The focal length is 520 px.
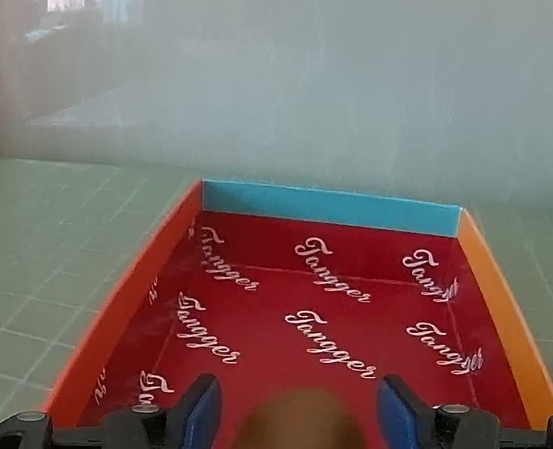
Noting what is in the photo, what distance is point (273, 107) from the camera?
497 mm

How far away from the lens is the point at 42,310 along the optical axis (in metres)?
0.279

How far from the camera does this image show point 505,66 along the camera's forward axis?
1.430ft

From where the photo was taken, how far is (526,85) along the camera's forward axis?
17.26 inches

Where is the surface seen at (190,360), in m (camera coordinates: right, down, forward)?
(-0.043, 0.067, 0.248)

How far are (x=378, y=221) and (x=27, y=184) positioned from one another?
0.335 metres

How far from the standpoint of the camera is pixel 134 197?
0.434m

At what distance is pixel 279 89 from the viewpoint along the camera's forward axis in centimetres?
48.9

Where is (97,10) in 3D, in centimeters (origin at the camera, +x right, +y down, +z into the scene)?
(-18.7, -22.6, 48.8)

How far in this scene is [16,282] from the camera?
304mm

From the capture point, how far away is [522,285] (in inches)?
13.16

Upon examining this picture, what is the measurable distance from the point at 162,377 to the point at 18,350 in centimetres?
8.3

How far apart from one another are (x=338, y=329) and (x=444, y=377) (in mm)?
64

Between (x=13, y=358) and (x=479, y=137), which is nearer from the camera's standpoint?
(x=13, y=358)

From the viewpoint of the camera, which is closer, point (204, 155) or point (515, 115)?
point (515, 115)

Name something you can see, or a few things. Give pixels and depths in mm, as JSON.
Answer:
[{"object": "red box", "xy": [504, 295], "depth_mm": 219}]

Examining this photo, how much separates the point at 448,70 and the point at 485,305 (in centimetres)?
28.2

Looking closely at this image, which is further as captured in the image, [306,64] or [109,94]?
[109,94]
